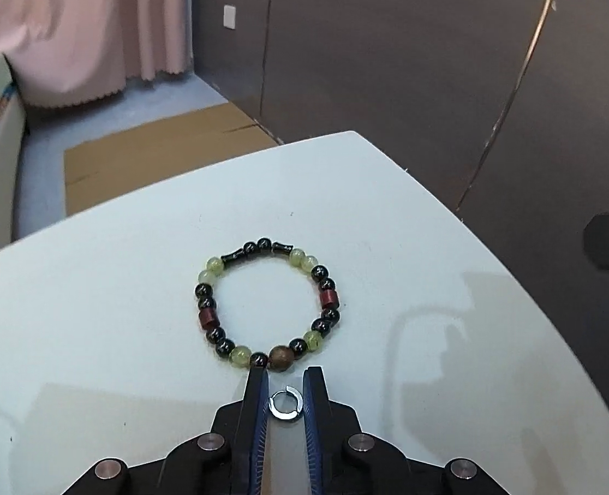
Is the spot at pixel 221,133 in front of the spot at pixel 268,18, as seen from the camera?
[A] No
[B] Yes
[A]
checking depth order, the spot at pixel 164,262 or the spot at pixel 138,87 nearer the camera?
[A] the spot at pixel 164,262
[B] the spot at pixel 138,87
[A]
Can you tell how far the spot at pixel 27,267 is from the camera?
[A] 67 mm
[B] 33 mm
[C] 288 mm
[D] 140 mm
[D]
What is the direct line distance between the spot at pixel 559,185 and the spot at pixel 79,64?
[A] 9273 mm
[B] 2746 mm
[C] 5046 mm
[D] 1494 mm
[D]
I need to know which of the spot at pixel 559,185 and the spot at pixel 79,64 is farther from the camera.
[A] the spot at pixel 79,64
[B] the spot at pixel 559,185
[A]
